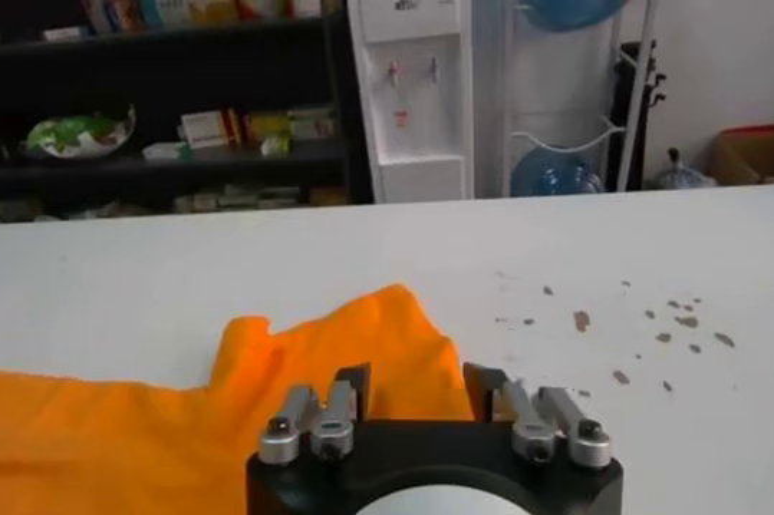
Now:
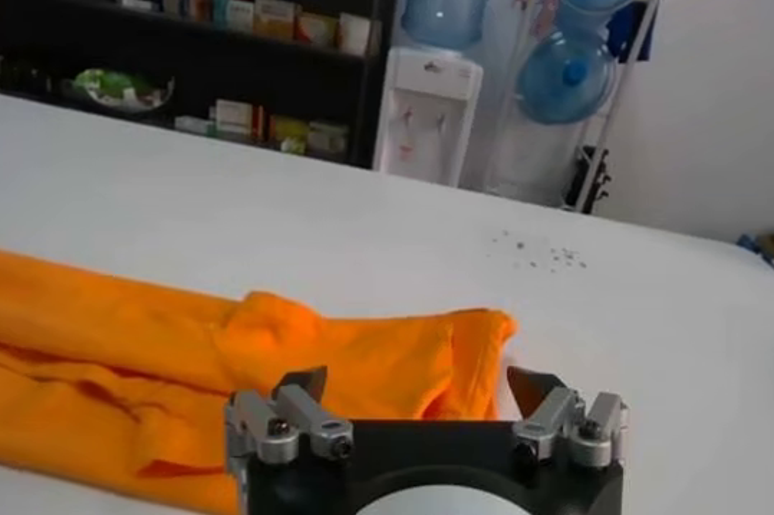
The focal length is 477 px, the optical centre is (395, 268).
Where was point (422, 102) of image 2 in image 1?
[405, 51]
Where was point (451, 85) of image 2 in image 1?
[434, 18]
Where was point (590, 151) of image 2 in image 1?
[633, 49]
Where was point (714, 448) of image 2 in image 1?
out of view
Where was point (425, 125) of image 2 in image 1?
[416, 77]
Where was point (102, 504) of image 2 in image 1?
out of view
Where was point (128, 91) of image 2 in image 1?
[83, 136]
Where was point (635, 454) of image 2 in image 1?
out of view
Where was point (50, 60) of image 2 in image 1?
[5, 123]
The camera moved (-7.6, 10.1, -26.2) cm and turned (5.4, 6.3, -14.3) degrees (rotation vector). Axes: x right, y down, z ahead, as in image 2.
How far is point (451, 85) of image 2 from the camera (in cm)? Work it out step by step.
Match in image 1: (434, 18)
Lens distortion: small
Without the rotation = (434, 18) rotated by (-5.4, -6.3, 14.3) degrees = (433, 84)
Parallax in x = 433 − 451 = -18 px
Pixels from centre = 433 − 395 = 38 px
Depth = (focal length × move right − pixels from centre × move ahead) / parallax = (477 × (-7.6) − 38 × (-26.2)) / (-18) = (-3625.2 − (-995.6)) / (-18) = -2629.6 / (-18) = 146.1 cm
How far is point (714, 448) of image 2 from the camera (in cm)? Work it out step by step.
Match in image 1: out of view, so can't triangulate
Estimated depth ≈ 31.2 cm
